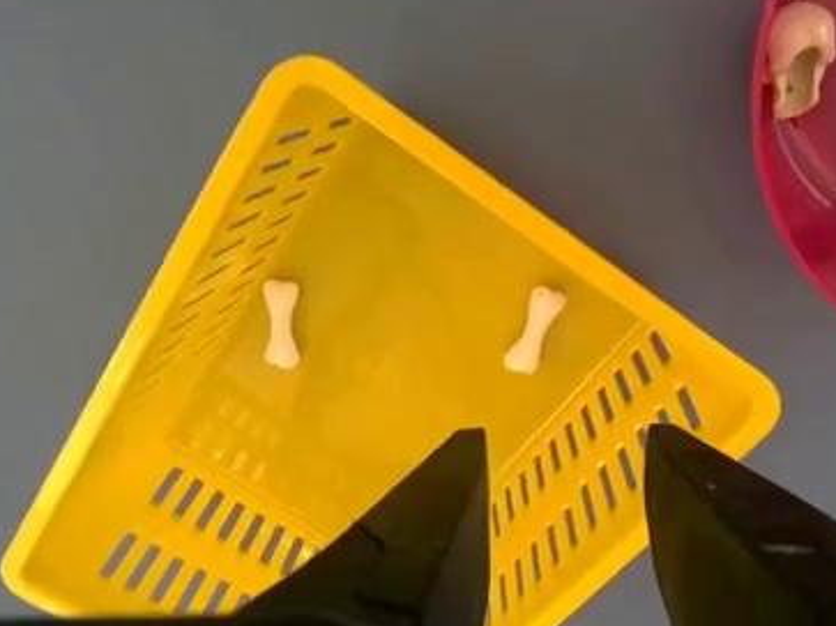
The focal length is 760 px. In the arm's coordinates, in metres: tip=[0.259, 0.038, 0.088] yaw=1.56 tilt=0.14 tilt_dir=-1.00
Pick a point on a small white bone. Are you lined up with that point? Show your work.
Small white bone: pixel (523, 357)
Going straight down, the gripper lands at: (582, 266)
Error right in the picture ≈ -0.014 m
Error up in the picture ≈ -0.024 m
Picture right, in the arm's axes = (cos(yaw), sin(yaw)) = (cos(1.56), sin(1.56)) = (0.011, 1.000)
Picture up, in the arm's axes = (-sin(yaw), cos(yaw)) = (-1.000, 0.011)
Move = error right · picture right + error up · picture up = -0.014 · (0.011, 1.000) + (-0.024) · (-1.000, 0.011) = (0.024, -0.014) m
Target = tip + move = (0.259, 0.038) + (0.024, -0.014) = (0.283, 0.024) m
Distance to move = √(0.024² + (-0.014)²) = 0.028 m
Lined up (within 0.02 m)? 0.028 ≥ 0.02, so no
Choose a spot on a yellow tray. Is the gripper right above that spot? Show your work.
Yellow tray: pixel (231, 454)
Going straight down, the gripper lands at: (582, 266)
Error right in the picture ≈ -0.100 m
Error up in the picture ≈ -0.062 m
Picture right, in the arm's axes = (cos(yaw), sin(yaw)) = (cos(1.56), sin(1.56)) = (0.011, 1.000)
Picture up, in the arm's axes = (-sin(yaw), cos(yaw)) = (-1.000, 0.011)
Move = error right · picture right + error up · picture up = -0.100 · (0.011, 1.000) + (-0.062) · (-1.000, 0.011) = (0.061, -0.101) m
Target = tip + move = (0.259, 0.038) + (0.061, -0.101) = (0.320, -0.063) m
Distance to move = √(0.061² + (-0.101)²) = 0.118 m
Lined up (within 0.02 m)? 0.118 ≥ 0.02, so no
